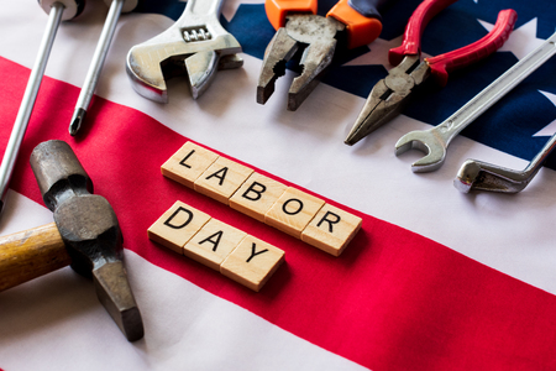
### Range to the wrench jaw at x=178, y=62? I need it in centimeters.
41.4

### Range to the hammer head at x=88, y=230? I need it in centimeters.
32.1

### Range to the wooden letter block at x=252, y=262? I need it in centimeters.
33.7

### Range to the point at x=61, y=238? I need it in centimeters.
32.1

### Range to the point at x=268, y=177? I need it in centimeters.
37.6

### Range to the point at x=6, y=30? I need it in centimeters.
44.6

